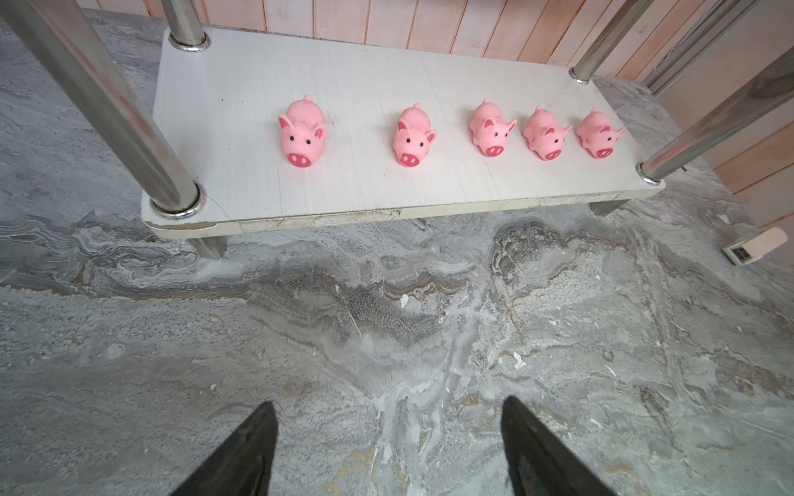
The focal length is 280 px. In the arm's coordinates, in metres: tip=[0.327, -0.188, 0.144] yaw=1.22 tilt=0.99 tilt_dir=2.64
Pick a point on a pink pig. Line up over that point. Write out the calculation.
Pink pig: at (302, 122)
Going straight down, the gripper lands at: (350, 414)
Offset right in the picture ~ -0.056 m
Offset up in the picture ~ 0.168 m
Picture right, in the arm's axes = (cos(yaw), sin(yaw)) = (cos(1.22), sin(1.22)) = (0.344, 0.939)
Picture up, in the arm's axes = (-sin(yaw), cos(yaw)) = (-0.939, 0.344)
Move = offset right * picture right + offset up * picture up = -0.056 * (0.344, 0.939) + 0.168 * (-0.939, 0.344) = (-0.177, 0.005) m
Target = tip + move = (0.327, -0.188) + (-0.177, 0.005) = (0.150, -0.183) m
Length of the move = sqrt((-0.177)**2 + 0.005**2) = 0.177 m
Lined up to begin with (within 0.02 m)? 0.177 >= 0.02, so no
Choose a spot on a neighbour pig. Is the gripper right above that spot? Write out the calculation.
Neighbour pig: at (544, 133)
Going straight down, the gripper lands at: (350, 414)
Offset right in the picture ~ 0.158 m
Offset up in the picture ~ 0.219 m
Picture right, in the arm's axes = (cos(yaw), sin(yaw)) = (cos(1.22), sin(1.22)) = (0.344, 0.939)
Picture up, in the arm's axes = (-sin(yaw), cos(yaw)) = (-0.939, 0.344)
Move = offset right * picture right + offset up * picture up = 0.158 * (0.344, 0.939) + 0.219 * (-0.939, 0.344) = (-0.151, 0.224) m
Target = tip + move = (0.327, -0.188) + (-0.151, 0.224) = (0.176, 0.036) m
Length of the move = sqrt((-0.151)**2 + 0.224**2) = 0.270 m
Lined up (within 0.02 m)? 0.270 >= 0.02, so no
